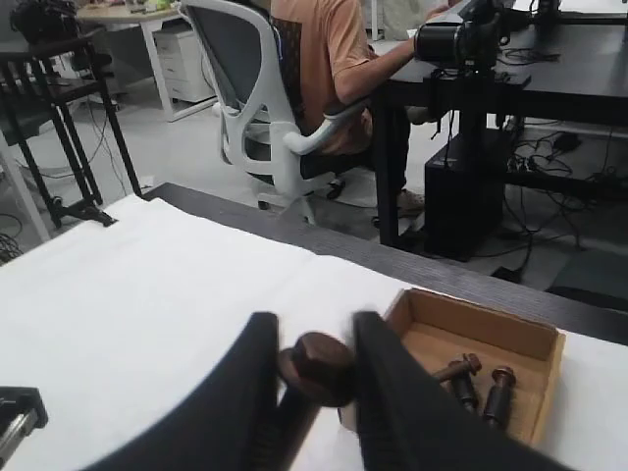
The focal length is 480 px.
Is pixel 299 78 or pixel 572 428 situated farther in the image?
pixel 299 78

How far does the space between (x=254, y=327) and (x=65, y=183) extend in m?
2.911

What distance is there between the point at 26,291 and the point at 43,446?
27.7 centimetres

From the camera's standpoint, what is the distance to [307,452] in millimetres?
408

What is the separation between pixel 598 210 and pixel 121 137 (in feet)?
6.836

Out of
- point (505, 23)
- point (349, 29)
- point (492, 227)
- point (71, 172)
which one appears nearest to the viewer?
point (505, 23)

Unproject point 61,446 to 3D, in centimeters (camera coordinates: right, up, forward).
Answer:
(-23.0, -21.1, 44.0)

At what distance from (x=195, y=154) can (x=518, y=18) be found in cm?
207.9

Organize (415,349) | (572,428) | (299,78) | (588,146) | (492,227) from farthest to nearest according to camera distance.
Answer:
(588,146) > (492,227) > (299,78) > (415,349) > (572,428)

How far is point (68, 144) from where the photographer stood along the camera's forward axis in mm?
2138

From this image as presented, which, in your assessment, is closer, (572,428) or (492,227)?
(572,428)

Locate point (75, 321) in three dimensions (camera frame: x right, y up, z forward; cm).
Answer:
(-29.2, -13.0, 59.1)

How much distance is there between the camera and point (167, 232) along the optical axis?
74.9 centimetres

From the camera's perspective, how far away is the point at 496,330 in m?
0.476

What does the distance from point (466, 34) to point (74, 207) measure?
6.697 ft

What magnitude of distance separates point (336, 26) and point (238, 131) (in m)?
0.476

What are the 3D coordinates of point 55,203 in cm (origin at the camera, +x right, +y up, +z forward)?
(-127.4, 5.1, 238.9)

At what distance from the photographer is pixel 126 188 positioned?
2.570m

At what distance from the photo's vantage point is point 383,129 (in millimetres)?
1459

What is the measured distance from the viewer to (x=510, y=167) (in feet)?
7.062

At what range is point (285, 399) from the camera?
11.9 centimetres

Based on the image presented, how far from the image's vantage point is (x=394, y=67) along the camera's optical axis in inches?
51.85

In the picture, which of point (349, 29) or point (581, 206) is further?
point (581, 206)
